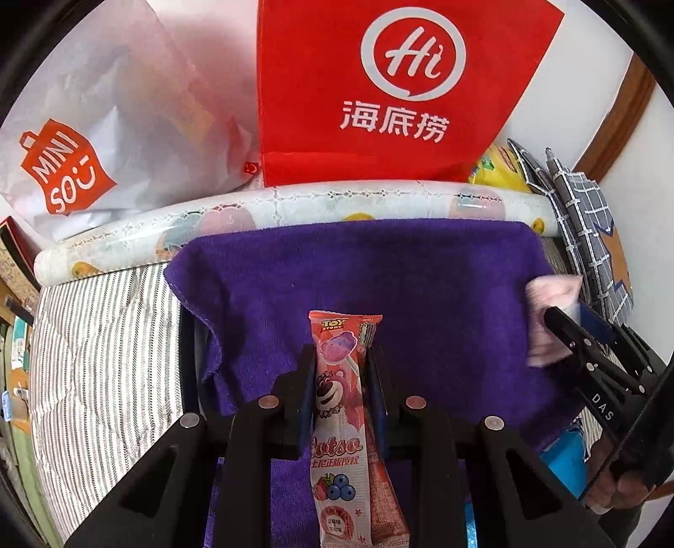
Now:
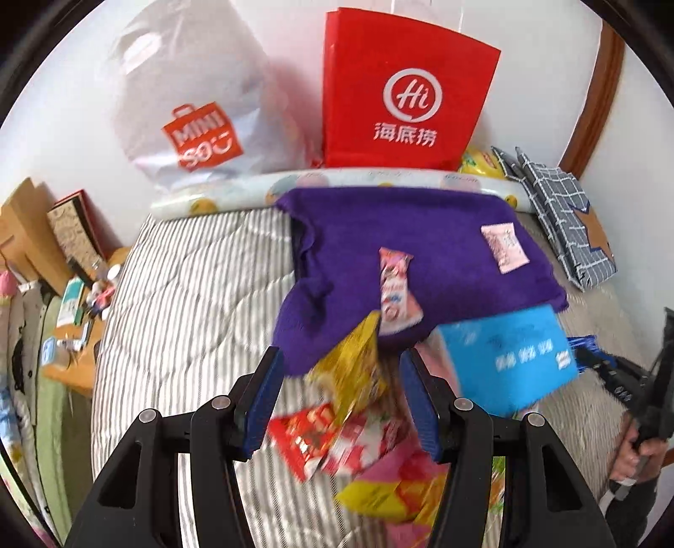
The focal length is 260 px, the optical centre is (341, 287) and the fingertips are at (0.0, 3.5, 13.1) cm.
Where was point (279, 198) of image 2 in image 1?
[175, 255]
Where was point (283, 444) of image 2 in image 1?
out of view
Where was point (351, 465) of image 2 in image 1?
out of view
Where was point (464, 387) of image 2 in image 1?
out of view
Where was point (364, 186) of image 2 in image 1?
[319, 222]
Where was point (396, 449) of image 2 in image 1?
out of view
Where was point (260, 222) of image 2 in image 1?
[157, 290]
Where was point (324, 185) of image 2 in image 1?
[245, 226]
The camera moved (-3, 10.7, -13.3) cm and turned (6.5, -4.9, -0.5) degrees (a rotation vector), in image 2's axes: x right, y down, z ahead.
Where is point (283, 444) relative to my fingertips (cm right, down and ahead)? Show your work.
In image 1: out of view, so can't triangulate
Depth by eye ~ 16.6 cm
Right of the camera ~ -4.4 cm
Down from the camera ~ 11.9 cm
Offset = (right, down, depth) - fingertips = (-4.4, 11.9, 16.6) - (0.0, 3.5, 13.1) = (-4.4, 8.4, 3.5) cm
If I closed now, would that point be between the fingertips? no
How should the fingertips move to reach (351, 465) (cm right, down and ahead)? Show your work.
In image 1: out of view, so can't triangulate
Depth by eye ~ 14.7 cm
Right of the camera ~ 0.6 cm
Down from the camera ~ 12.2 cm
Offset = (right, down, depth) - fingertips = (0.6, 12.2, 14.7) - (0.0, 3.5, 13.1) = (0.6, 8.7, 1.6) cm
If I closed now, would that point be between the fingertips? no
